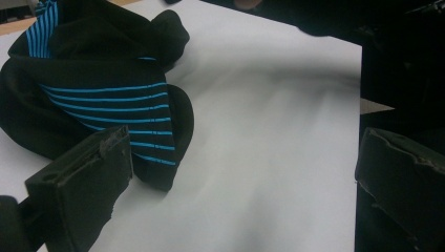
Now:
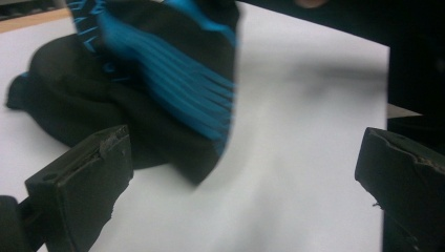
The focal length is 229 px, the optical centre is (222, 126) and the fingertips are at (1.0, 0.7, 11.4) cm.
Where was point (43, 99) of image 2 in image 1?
[14, 108]
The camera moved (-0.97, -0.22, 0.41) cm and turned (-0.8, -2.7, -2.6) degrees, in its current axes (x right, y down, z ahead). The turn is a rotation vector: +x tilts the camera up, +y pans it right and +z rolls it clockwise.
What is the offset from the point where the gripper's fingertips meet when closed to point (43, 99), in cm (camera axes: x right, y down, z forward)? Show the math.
In image 1: (14, 108)
Lens distortion: small
Corrected for the turn = (14, 108) rotated by (0.8, 2.7, 2.6) degrees = (34, 97)
Parallax in x = 34 - 43 = -9 px, too small to triangulate
Depth ≈ 18.8 cm
Right of the camera ≈ -14.9 cm
Down from the camera ≈ -2.3 cm
Offset = (right, down, depth) - fingertips = (-14.9, -2.3, 18.8) - (1.0, 0.7, 11.4) = (-15.9, -3.0, 7.4) cm
Is that point where the fingertips would close? no
